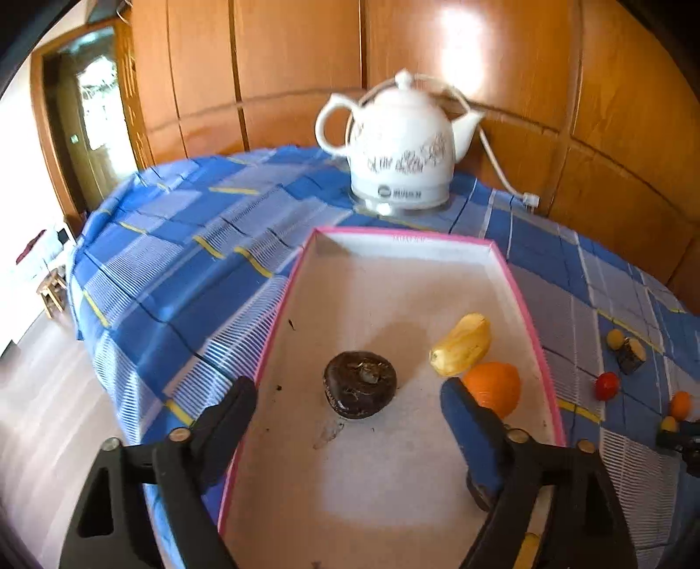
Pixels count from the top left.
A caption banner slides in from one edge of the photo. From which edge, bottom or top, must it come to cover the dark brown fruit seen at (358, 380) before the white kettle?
bottom
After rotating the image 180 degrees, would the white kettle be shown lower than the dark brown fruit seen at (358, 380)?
yes
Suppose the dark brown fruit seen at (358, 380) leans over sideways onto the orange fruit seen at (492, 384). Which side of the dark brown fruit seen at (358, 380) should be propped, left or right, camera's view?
right
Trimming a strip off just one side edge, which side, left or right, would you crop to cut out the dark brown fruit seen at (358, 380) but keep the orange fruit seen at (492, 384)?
left
